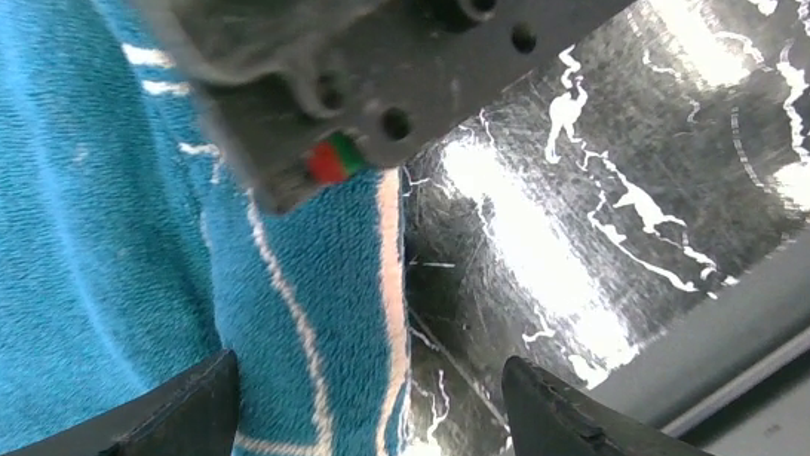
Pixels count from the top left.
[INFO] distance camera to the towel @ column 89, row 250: 16.1 centimetres
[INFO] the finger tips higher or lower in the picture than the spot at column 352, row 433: Higher
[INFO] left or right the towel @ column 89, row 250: Left
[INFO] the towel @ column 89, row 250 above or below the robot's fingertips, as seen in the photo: Above
